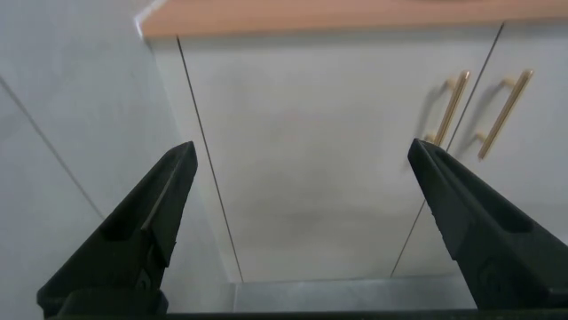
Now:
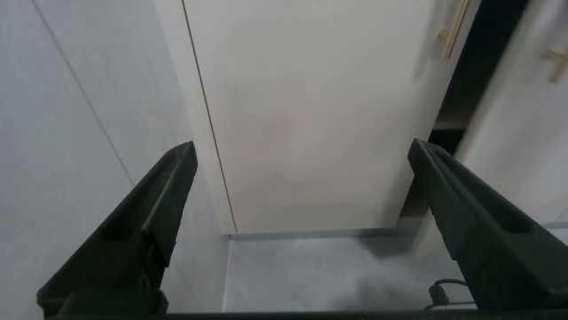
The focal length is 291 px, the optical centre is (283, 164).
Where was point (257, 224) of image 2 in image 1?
[261, 273]
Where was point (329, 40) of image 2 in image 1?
[327, 138]
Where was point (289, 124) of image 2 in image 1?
[290, 198]
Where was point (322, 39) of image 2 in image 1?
[320, 137]
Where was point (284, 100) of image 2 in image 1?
[285, 181]
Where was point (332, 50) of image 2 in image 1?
[329, 145]
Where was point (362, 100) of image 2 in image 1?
[358, 180]
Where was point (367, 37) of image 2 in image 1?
[361, 135]
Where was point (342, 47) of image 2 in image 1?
[338, 143]
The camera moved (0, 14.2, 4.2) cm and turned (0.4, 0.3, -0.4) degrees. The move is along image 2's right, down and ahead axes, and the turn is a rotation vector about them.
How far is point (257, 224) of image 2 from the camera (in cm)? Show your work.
Same point in image 1: (261, 273)
Lens distortion: small
Corrected for the turn = (261, 273) rotated by (-0.4, -0.3, 0.4) degrees = (259, 275)
Disparity in y = 275 − 224 = 51 px
Pixels from centre = 275 − 164 = 111 px
Depth = (focal length × move down − pixels from centre × move ahead) / disparity = (291 × 14.2 − 111 × 4.2) / 51 = (4132.2 − 466.2) / 51 = 3666 / 51 = 71.9 cm
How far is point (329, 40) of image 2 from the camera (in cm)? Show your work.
Same point in image 1: (327, 138)
Lens distortion: small
Corrected for the turn = (327, 138) rotated by (-0.4, -0.3, 0.4) degrees = (326, 140)
Disparity in y = 140 − 40 = 100 px
Pixels from centre = 140 − 164 = -24 px
Depth = (focal length × move down − pixels from centre × move ahead) / disparity = (291 × 14.2 − (-24) × 4.2) / 100 = (4132.2 − (-100.8)) / 100 = 4233 / 100 = 42.3 cm
